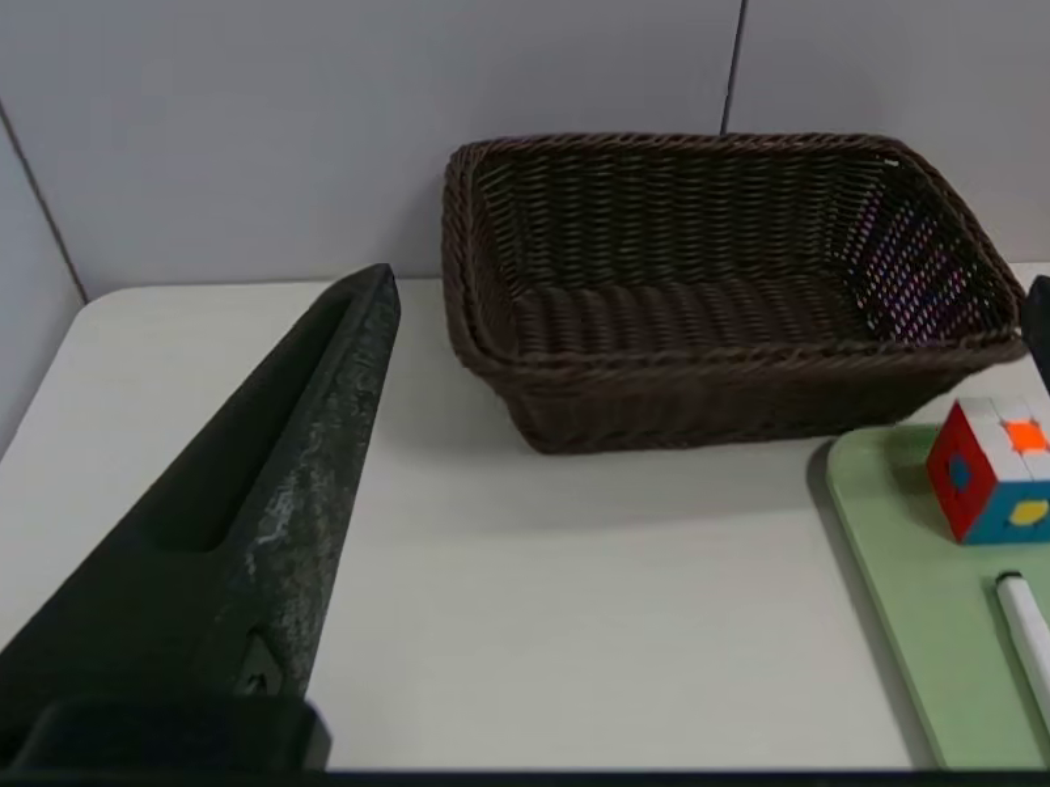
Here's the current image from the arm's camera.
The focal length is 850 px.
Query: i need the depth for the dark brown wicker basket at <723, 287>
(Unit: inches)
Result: It's roughly 22.2 inches from the lens.
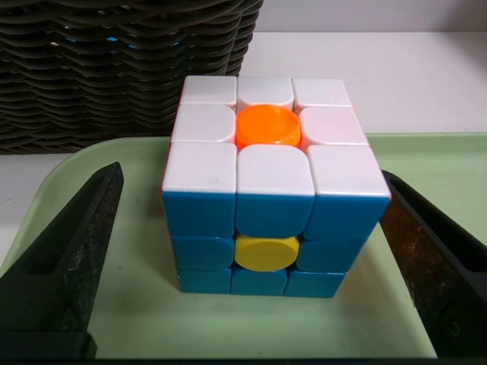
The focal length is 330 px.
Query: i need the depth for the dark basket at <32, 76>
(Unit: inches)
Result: It's roughly 4.9 inches from the lens.
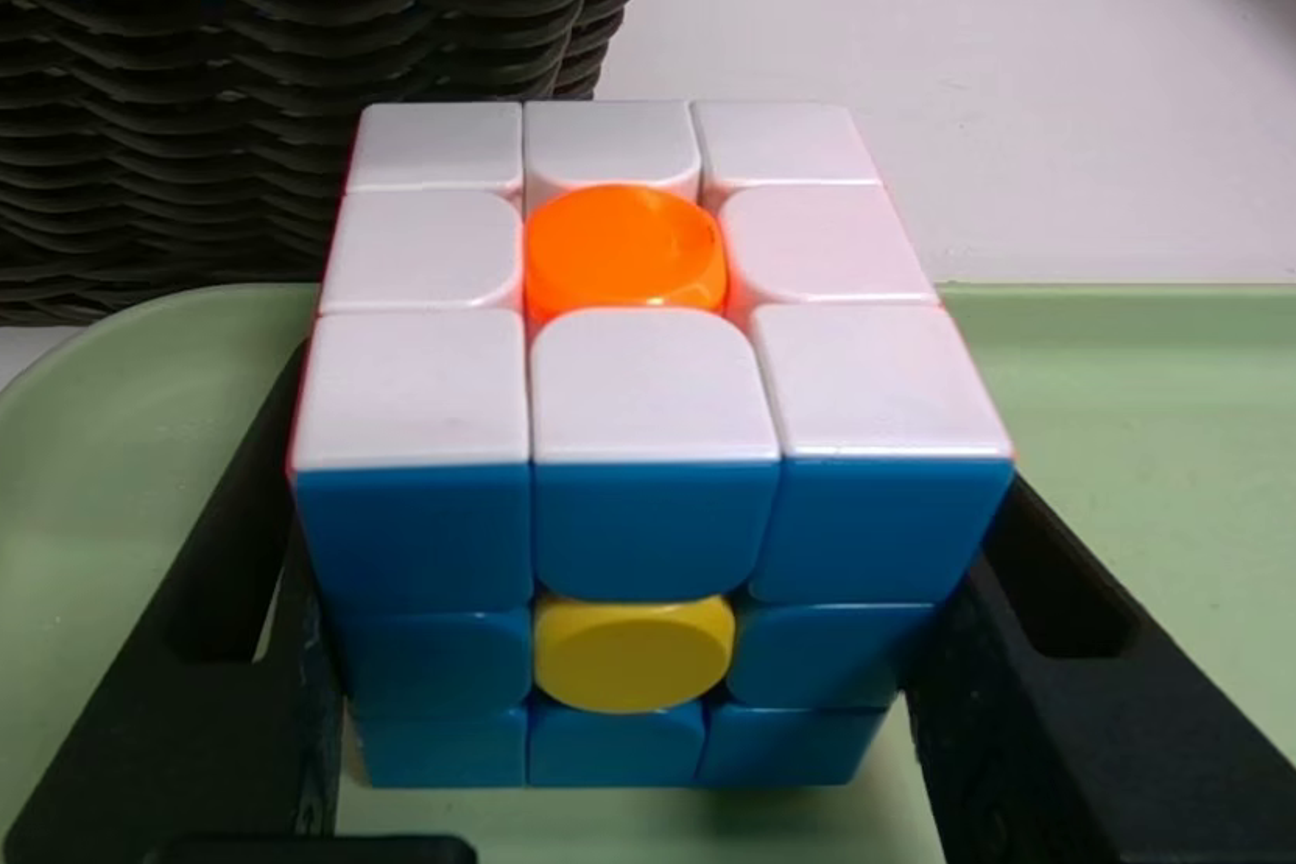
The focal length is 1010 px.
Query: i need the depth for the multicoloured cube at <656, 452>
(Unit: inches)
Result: It's roughly 3.2 inches from the lens.
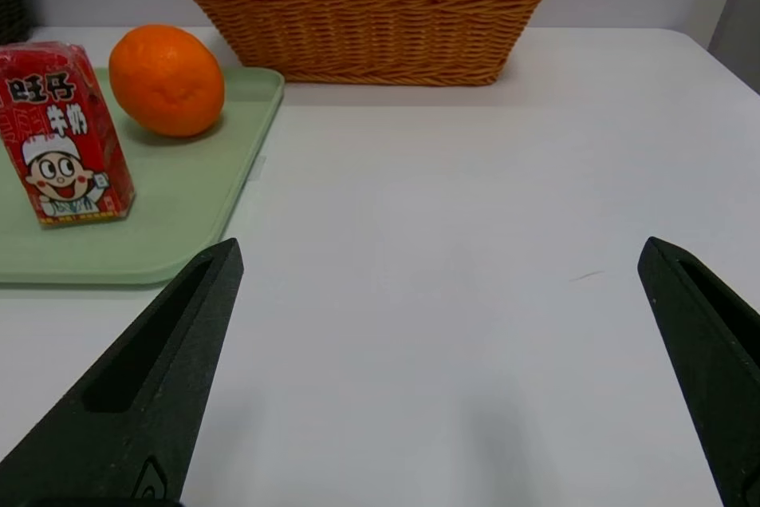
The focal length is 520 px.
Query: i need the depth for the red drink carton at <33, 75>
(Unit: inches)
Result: It's roughly 9.9 inches from the lens.
